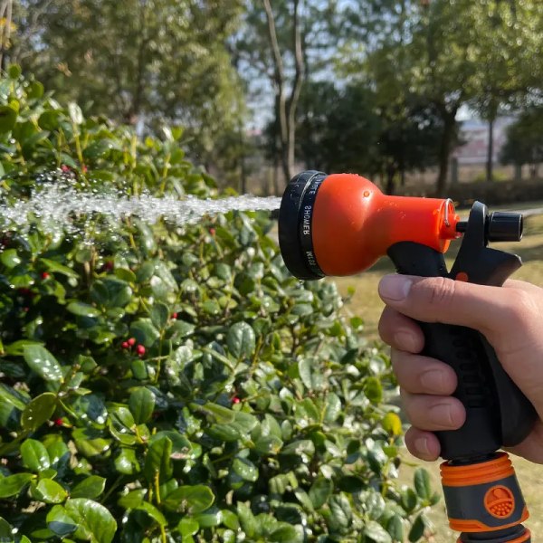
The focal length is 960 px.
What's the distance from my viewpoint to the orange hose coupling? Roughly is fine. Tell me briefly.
Estimated at 472 mm.

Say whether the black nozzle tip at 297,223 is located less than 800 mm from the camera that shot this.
Yes

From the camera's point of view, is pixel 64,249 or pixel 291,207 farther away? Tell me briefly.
My answer is pixel 64,249.

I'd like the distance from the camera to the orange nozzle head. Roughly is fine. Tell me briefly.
The orange nozzle head sits about 494 mm away.

